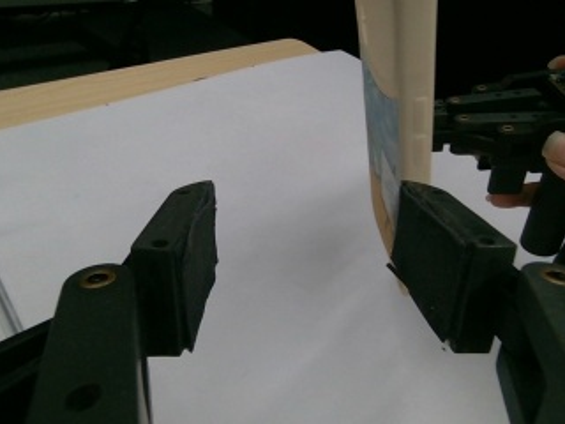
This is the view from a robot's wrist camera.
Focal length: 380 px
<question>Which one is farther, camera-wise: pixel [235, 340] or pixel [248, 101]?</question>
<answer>pixel [248, 101]</answer>
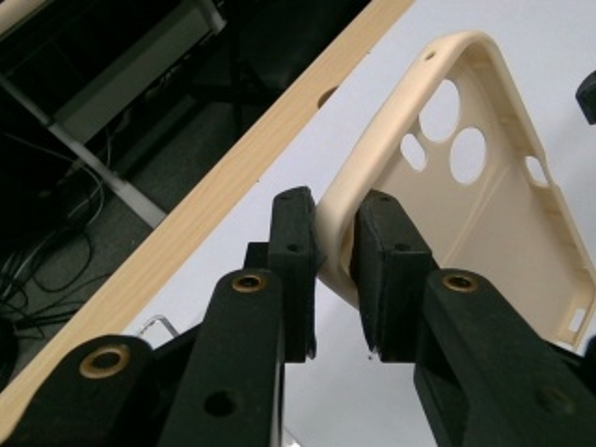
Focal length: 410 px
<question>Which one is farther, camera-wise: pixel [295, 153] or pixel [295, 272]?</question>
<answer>pixel [295, 153]</answer>
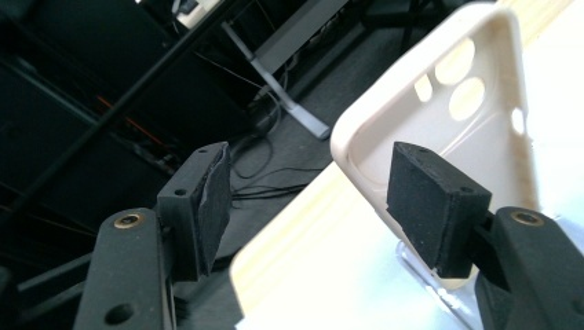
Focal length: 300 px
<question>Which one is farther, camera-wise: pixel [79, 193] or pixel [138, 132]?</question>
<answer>pixel [138, 132]</answer>
